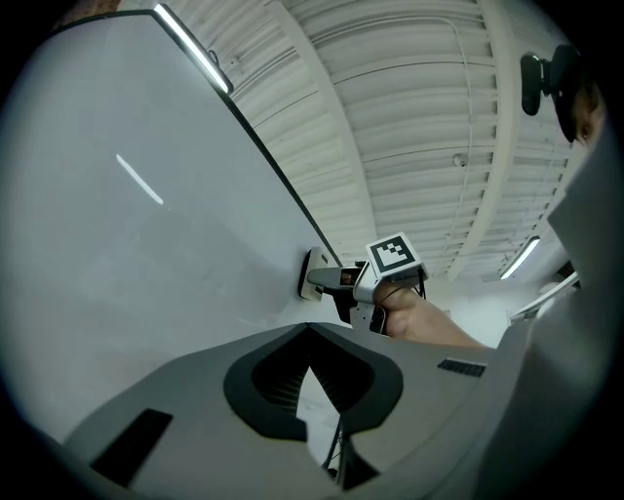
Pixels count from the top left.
- Looking at this photo, what's the depth of the surface at 360,258? (in m) Number only.
= 2.77
- How far apart are the surface at 360,258 and the surface at 320,109 in real space, point to point? (in m) Number only.
= 2.44
- distance from camera to the surface at 331,176? (in m) Number only.
= 1.55
- What's the camera depth reading for the surface at 333,160? (in m) Number only.
= 1.39
- I'm trying to tell which is farther from the camera, the surface at 320,109 or the surface at 346,255.
= surface at 346,255
- Depth estimate for the surface at 399,153, please. (in m) Number only.
= 1.14
